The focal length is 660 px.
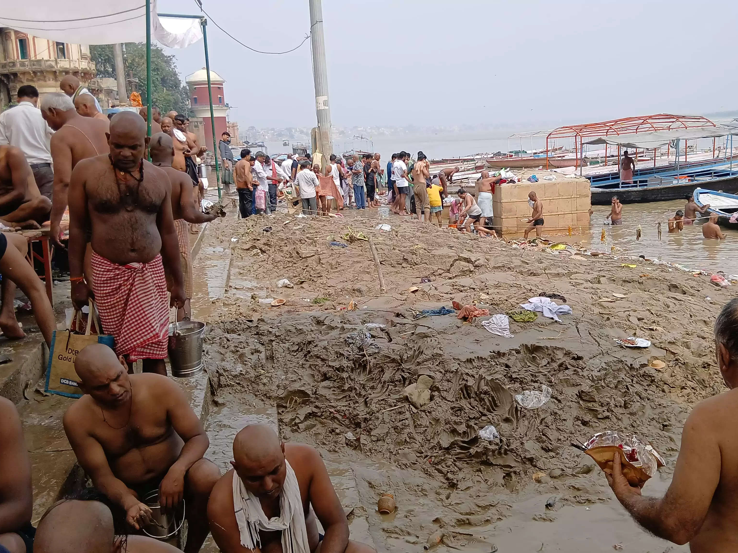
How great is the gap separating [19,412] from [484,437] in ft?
10.4

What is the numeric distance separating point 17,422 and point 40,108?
128 inches

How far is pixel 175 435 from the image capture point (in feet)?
10.1

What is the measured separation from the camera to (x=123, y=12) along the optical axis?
7.58 m

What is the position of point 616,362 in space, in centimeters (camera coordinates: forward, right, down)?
(596, 227, 78)

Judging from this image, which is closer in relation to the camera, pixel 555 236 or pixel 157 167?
pixel 157 167

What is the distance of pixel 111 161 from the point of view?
342 cm

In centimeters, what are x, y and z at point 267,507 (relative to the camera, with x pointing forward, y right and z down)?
(259, -39, 89)

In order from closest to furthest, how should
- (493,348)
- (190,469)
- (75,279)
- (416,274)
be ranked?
(190,469) < (75,279) < (493,348) < (416,274)

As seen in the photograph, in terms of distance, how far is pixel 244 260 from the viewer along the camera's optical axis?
10.8 meters

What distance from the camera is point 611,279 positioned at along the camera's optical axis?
356 inches

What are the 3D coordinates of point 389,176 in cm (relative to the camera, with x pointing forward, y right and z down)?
(1943, 61, -293)

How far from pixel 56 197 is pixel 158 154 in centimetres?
128

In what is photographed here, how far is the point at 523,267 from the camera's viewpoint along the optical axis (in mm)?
9803

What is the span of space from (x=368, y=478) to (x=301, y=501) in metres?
2.24

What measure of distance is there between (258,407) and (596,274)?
5.97 meters

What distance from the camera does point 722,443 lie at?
179 cm

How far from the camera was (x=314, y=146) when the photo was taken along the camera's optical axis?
1953cm

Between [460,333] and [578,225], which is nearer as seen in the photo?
[460,333]

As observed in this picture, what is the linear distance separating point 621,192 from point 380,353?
22.4 metres

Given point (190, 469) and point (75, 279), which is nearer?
point (190, 469)

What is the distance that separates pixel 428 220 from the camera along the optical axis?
17.3 meters

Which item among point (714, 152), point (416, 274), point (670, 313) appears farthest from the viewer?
point (714, 152)
